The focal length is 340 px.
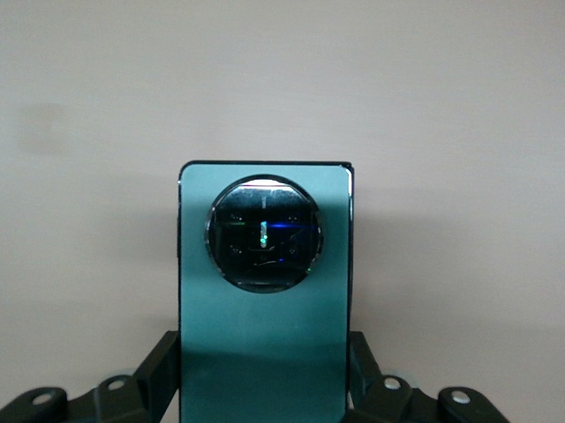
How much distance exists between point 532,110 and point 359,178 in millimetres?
106

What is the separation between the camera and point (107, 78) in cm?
19.7

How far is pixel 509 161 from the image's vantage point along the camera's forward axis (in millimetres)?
198

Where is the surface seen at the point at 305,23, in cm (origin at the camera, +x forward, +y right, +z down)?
(19.2, 1.2, -10.9)

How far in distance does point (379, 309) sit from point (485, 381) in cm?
8.1

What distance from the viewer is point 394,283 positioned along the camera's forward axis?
0.206 meters

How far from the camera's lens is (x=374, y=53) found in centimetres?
19.3

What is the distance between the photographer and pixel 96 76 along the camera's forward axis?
19.7cm

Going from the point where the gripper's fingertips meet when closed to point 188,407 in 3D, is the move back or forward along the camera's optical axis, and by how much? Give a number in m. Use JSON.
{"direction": "back", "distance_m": 0.028}

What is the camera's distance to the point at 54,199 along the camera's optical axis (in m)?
0.204

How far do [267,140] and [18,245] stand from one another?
0.165 meters

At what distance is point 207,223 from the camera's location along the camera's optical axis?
0.423 feet

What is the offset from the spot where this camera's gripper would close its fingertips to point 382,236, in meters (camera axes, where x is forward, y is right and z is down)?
(0.039, 0.068, -0.050)

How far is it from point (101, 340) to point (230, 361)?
122mm

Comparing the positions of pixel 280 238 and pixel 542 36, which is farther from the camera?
pixel 542 36

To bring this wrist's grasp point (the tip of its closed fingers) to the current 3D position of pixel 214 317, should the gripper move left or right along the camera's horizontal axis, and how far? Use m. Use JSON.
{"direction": "left", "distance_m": 0.018}

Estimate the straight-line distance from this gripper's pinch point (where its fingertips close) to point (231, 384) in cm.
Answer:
3.1

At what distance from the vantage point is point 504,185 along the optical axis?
19.9cm

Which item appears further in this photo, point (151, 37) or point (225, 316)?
point (151, 37)

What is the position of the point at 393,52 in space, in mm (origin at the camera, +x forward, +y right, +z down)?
(193, 61, -93)

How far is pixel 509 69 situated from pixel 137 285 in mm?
253

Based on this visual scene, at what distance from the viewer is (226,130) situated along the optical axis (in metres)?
0.199

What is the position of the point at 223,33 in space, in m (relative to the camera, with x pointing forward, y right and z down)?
(0.193, -0.035, -0.103)

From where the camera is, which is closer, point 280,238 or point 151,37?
point 280,238

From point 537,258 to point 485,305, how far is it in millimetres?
41
